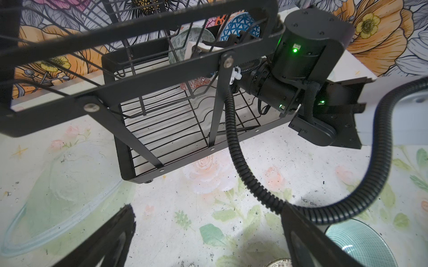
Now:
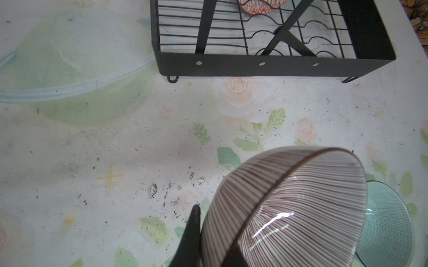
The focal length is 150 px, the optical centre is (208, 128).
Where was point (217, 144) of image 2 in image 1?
[198, 225]
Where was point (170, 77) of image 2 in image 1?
[147, 179]
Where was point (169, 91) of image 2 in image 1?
[149, 190]
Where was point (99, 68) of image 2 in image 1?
[89, 193]
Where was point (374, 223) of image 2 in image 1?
[361, 256]
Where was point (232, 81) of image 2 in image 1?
[199, 160]
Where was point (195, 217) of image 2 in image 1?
on the gripper
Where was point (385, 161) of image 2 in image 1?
[358, 179]
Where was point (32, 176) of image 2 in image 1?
out of view
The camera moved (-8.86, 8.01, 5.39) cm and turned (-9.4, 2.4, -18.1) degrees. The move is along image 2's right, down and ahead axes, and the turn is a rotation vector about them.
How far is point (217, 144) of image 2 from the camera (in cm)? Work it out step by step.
Same point in image 1: (198, 225)
Lens distortion: small, but non-square pixels can throw off triangulation
Depth by eye ≈ 24.6 cm
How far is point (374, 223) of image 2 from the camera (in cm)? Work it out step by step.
Same point in image 1: (361, 256)
Lens distortion: small, but non-square pixels can throw off triangulation
Depth by eye ≈ 23.9 cm
